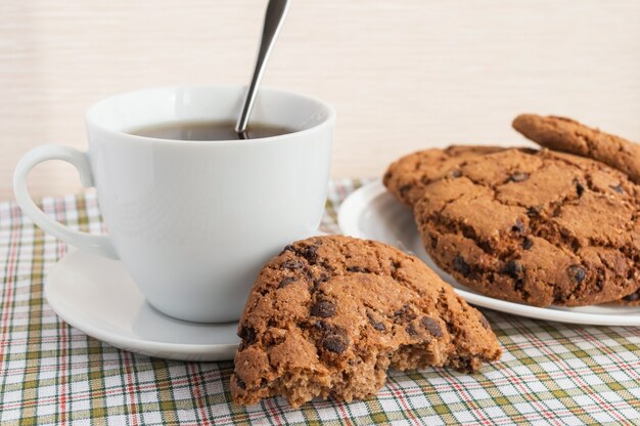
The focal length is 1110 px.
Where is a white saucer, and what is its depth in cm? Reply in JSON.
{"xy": [128, 313], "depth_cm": 37.8}
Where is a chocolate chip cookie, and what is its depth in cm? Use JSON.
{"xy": [351, 324], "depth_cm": 33.6}
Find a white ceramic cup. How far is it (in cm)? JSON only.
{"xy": [194, 194], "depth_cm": 34.9}
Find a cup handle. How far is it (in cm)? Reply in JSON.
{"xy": [41, 216], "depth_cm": 38.4}
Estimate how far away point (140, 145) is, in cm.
34.6
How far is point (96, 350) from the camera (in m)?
0.366
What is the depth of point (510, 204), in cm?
41.4
